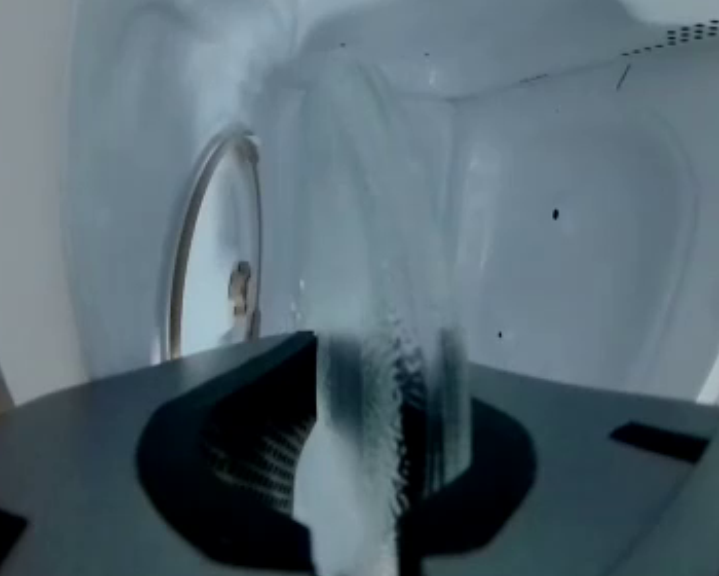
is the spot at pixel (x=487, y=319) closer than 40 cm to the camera Yes.
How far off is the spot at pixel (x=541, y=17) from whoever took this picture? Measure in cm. 8.9
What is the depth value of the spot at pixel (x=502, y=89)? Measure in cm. 18.7
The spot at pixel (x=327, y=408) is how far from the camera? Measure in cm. 11.6
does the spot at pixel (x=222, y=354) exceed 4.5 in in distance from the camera No.
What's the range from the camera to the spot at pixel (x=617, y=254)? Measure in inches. 5.5
